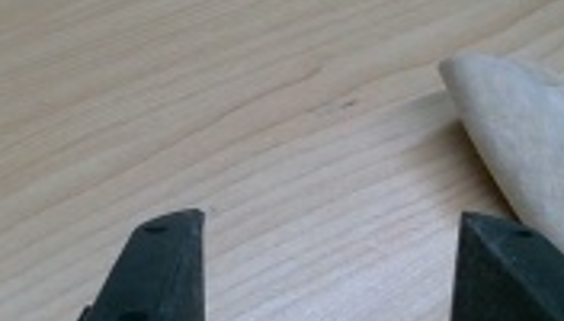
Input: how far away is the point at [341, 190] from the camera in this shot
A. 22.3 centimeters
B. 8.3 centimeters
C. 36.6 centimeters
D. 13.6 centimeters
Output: A. 22.3 centimeters
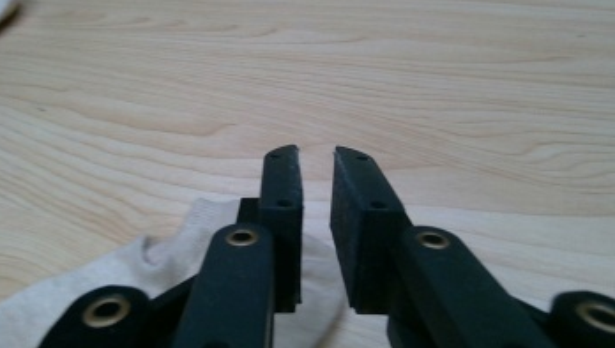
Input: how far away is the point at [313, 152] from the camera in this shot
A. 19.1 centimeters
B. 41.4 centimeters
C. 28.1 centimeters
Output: A. 19.1 centimeters
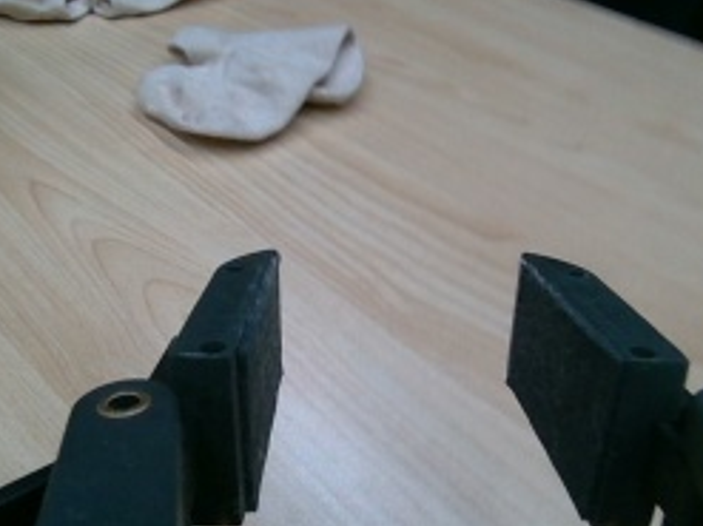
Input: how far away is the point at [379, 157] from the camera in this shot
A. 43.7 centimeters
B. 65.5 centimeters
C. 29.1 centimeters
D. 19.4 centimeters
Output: C. 29.1 centimeters
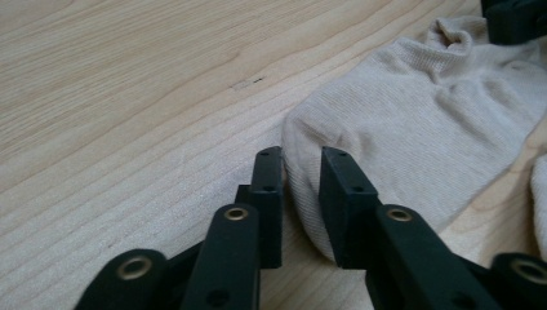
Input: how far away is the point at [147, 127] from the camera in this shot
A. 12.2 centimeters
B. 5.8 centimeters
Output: A. 12.2 centimeters
